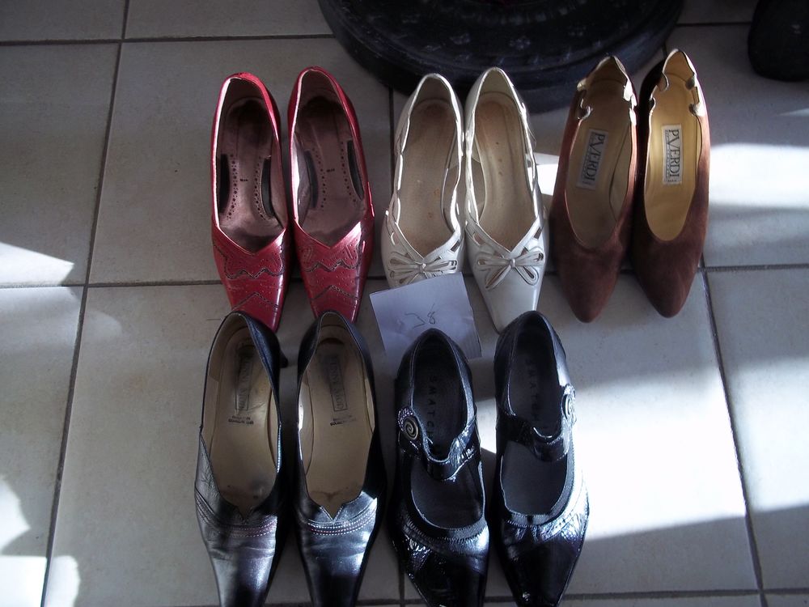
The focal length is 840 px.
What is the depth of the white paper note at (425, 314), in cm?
84.8
